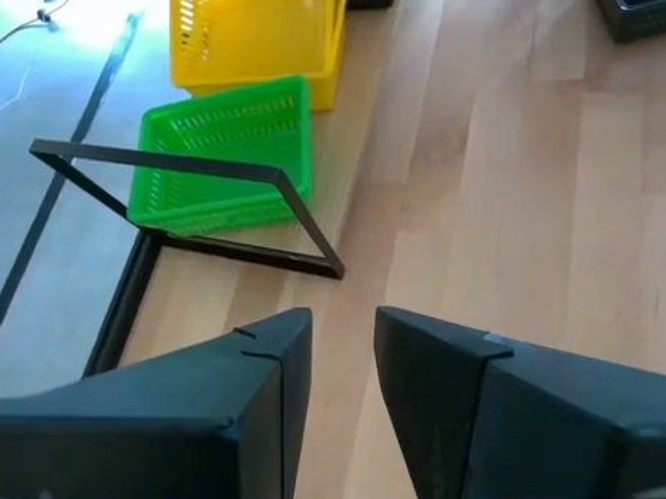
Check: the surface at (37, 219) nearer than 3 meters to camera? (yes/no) Yes
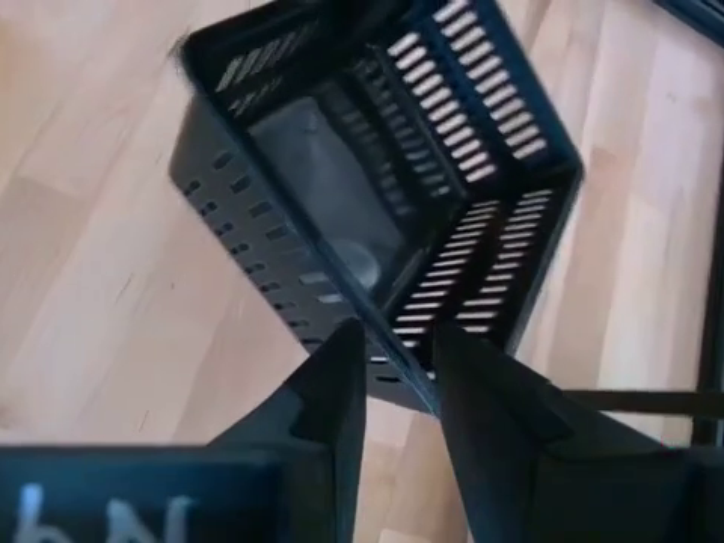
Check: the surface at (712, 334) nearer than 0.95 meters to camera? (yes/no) Yes
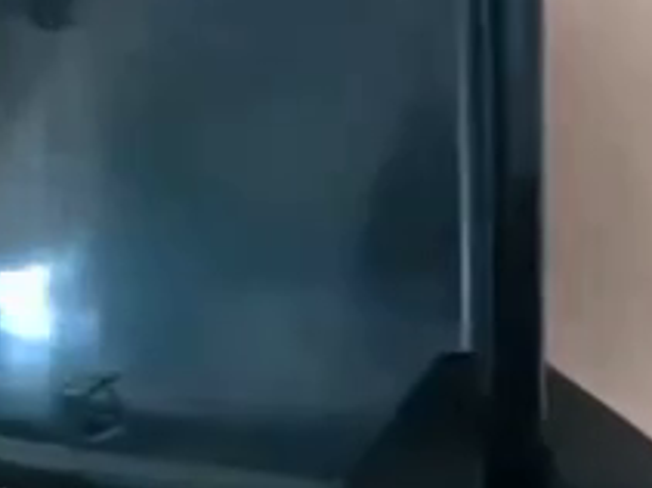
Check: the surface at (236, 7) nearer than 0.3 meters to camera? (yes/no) Yes
